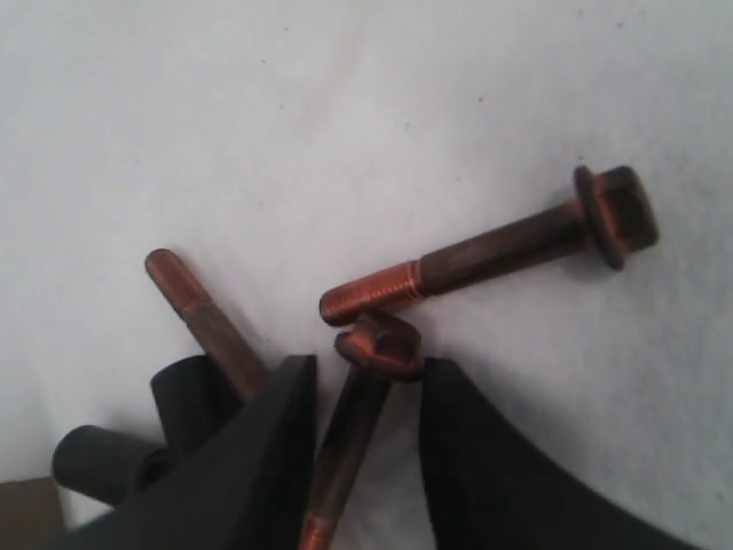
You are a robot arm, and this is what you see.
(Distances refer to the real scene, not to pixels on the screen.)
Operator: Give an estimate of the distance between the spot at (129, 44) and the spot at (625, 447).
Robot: 20.3 centimeters
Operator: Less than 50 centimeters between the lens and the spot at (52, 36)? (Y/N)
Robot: Y
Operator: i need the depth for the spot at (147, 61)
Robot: 20.3 centimeters
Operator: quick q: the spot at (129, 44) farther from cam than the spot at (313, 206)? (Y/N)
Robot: Y
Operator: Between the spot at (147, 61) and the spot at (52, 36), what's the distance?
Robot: 6.2 centimeters
